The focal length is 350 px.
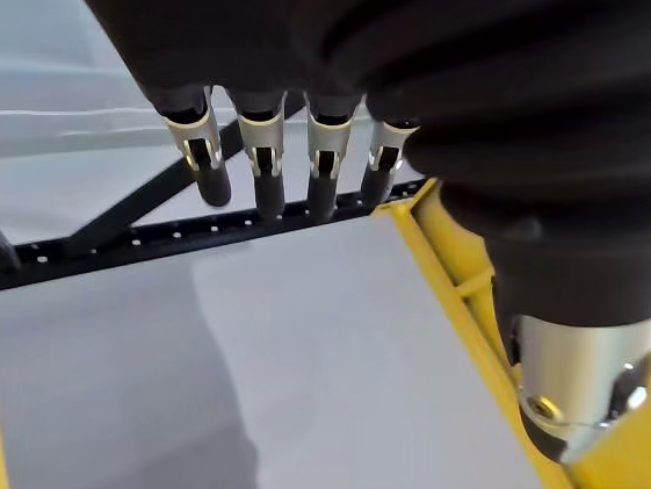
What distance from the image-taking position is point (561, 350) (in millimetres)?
147

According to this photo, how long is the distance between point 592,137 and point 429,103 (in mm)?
31

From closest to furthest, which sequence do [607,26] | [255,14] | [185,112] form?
[607,26]
[255,14]
[185,112]

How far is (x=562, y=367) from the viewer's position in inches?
5.98

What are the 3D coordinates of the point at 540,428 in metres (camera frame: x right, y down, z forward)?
(0.118, 0.101, 0.185)

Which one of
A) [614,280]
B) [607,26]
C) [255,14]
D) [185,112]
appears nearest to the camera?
[607,26]

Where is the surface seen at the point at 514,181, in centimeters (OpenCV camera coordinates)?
(4.2, -1.4, 7.8)

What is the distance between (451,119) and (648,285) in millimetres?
73

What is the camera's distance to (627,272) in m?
0.091

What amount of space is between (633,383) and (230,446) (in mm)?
644

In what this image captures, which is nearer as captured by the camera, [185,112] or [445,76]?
[445,76]

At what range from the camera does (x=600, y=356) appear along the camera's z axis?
0.141 meters

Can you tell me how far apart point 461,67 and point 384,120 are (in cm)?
3.2

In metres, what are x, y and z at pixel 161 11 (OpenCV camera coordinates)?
(-0.034, -0.049, 0.077)

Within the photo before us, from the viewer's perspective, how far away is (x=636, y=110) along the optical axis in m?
0.061

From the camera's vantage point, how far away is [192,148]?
0.158m

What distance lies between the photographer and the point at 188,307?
71.5cm

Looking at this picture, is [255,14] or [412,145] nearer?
[255,14]

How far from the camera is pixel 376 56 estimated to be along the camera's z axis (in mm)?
70

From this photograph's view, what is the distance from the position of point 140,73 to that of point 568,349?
0.183m

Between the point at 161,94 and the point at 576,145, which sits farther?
the point at 161,94

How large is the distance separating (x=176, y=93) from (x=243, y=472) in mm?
686

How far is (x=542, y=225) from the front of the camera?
3.39 inches
